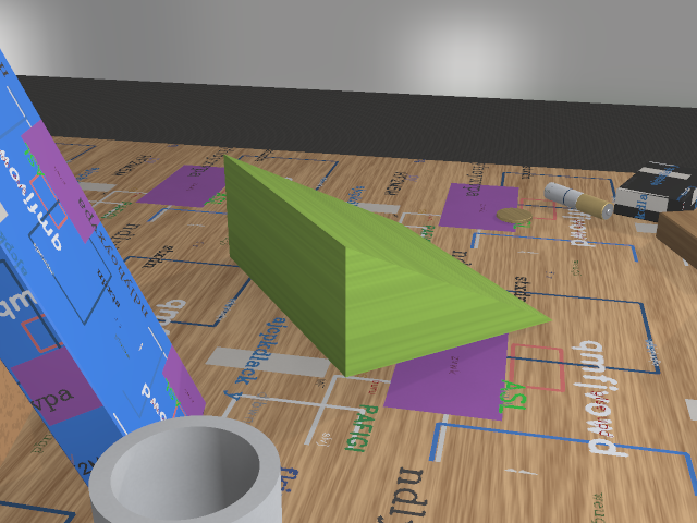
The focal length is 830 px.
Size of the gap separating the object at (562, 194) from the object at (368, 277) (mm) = 96
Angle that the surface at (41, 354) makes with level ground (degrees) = 90
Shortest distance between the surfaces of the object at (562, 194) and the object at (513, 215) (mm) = 25
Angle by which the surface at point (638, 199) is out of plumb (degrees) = 0
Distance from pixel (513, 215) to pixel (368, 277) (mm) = 191
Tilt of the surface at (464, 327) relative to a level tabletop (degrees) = 90
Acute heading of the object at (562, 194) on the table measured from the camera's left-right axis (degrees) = 55
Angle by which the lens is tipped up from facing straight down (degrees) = 66
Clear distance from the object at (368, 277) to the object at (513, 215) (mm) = 53
